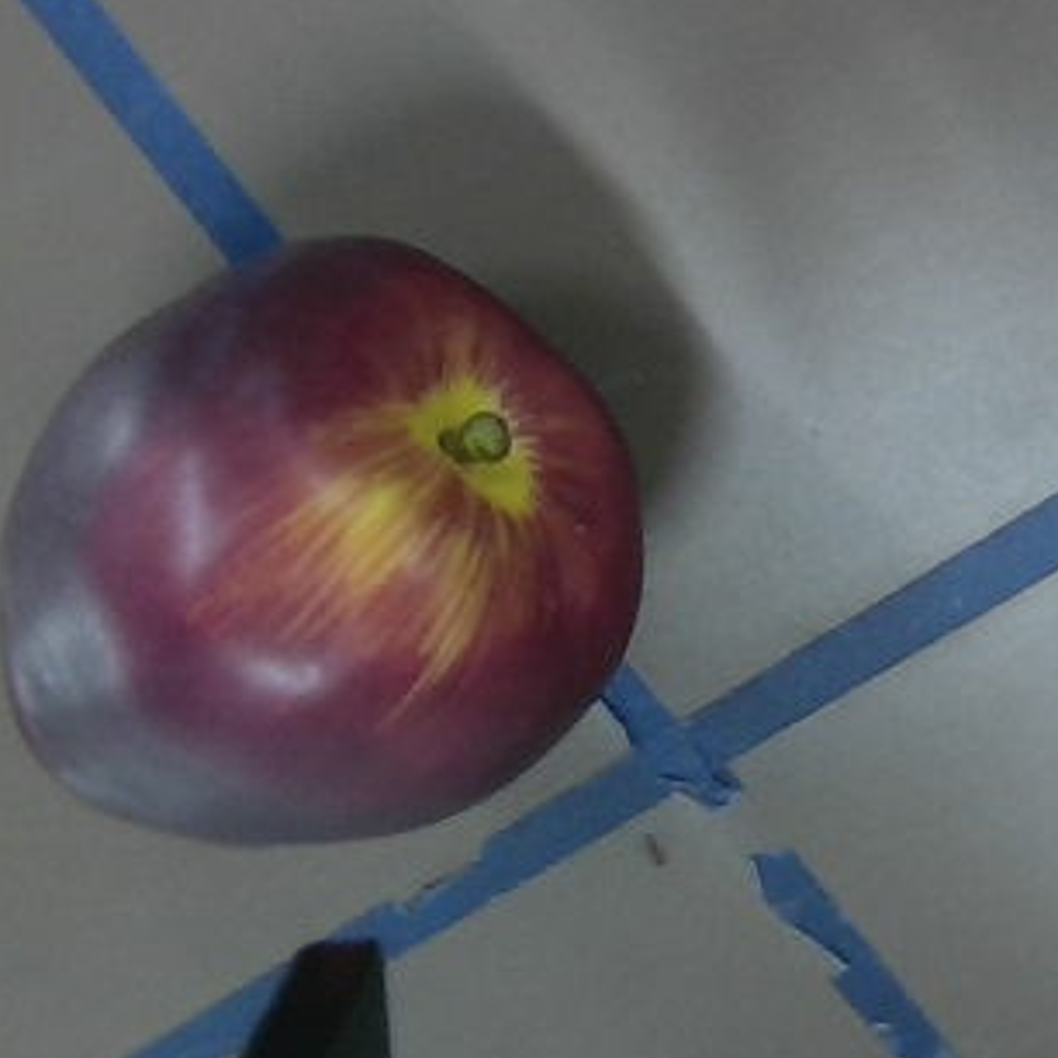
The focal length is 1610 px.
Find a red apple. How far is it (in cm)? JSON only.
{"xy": [319, 544], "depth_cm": 17.7}
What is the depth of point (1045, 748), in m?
0.244
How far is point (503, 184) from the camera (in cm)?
23.3
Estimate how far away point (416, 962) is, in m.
0.283
